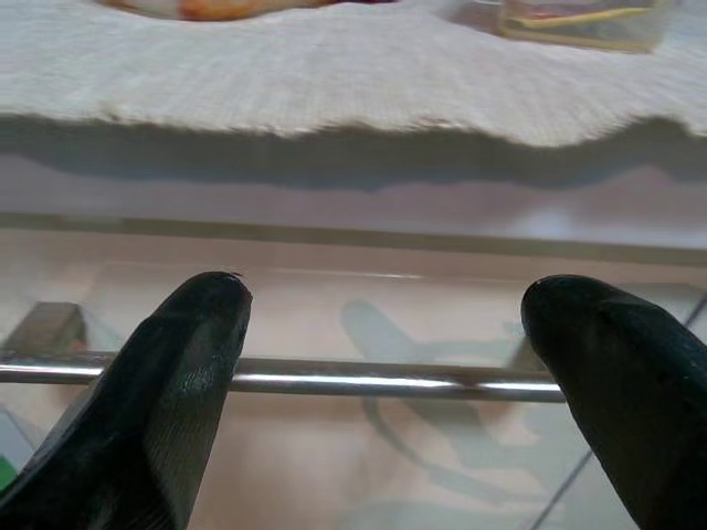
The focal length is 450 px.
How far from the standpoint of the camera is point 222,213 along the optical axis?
12.1 cm

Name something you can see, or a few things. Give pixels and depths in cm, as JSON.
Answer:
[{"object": "steel drawer handle", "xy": [365, 377], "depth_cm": 14.9}]

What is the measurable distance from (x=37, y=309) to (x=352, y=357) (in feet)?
0.36

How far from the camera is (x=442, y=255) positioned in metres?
0.14

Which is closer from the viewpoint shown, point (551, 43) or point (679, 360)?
point (679, 360)

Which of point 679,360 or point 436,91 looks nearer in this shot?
point 679,360

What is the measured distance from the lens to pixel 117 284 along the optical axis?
0.484 ft

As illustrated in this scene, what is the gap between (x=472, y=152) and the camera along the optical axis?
0.315 feet

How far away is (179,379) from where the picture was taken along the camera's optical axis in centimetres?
6.6

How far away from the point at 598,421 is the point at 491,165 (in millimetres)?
56

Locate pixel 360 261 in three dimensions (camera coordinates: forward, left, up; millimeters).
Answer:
(141, -3, 0)

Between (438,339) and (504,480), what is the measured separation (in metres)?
0.12

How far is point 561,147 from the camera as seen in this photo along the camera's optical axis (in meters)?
0.09

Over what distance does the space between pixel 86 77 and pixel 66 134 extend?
0.067ft

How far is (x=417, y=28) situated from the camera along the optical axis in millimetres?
146

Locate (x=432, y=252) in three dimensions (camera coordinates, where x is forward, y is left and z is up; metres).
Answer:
(0.139, -0.026, 0.003)

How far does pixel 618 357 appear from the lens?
7.2 cm

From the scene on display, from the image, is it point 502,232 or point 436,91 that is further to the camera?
point 502,232
